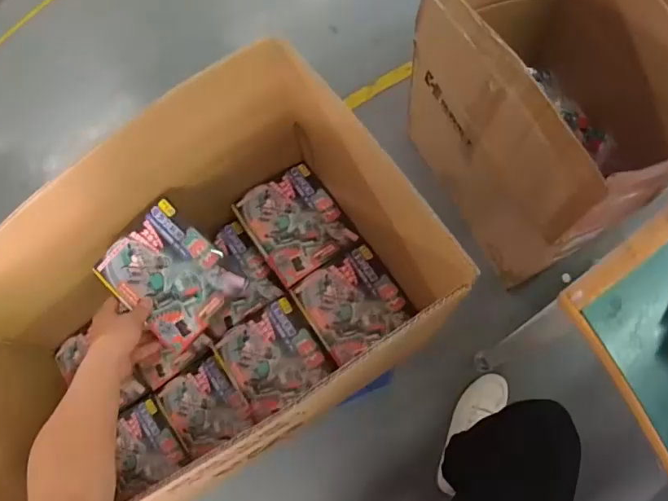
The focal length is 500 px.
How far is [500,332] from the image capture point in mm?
1131

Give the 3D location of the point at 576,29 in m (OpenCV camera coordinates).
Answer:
(0.547, -0.535, 0.988)

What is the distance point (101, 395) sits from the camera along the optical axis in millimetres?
472

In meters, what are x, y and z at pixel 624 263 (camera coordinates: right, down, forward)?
(0.181, 0.001, 0.278)

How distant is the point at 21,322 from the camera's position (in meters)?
0.617

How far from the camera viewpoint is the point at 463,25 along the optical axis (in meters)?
0.709

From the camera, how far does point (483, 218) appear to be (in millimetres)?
1011

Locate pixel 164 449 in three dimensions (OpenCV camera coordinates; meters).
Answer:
(-0.286, 0.325, 0.759)

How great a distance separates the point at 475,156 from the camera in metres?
0.882

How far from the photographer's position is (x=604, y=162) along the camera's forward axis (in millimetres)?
986

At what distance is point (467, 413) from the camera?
3.293 ft

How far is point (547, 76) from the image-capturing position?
1.112 metres
